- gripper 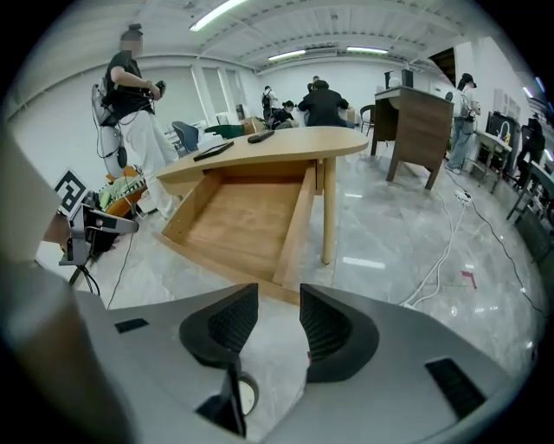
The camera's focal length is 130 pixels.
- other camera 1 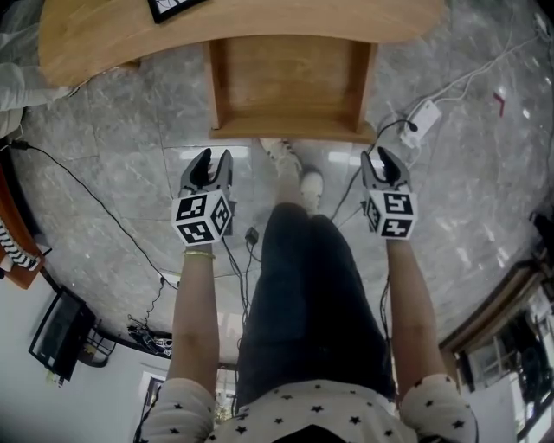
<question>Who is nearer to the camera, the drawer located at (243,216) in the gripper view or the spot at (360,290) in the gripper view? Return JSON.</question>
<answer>{"result": "drawer located at (243,216) in the gripper view"}</answer>
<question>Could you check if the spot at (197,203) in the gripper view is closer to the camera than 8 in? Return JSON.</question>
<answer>{"result": false}</answer>
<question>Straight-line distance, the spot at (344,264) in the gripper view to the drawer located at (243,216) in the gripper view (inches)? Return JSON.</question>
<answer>{"result_in": 17.8}</answer>
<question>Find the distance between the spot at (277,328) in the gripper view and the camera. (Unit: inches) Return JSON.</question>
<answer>{"result_in": 14.4}</answer>
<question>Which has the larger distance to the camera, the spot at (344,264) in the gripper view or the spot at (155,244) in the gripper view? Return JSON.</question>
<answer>{"result": "spot at (155,244) in the gripper view"}</answer>
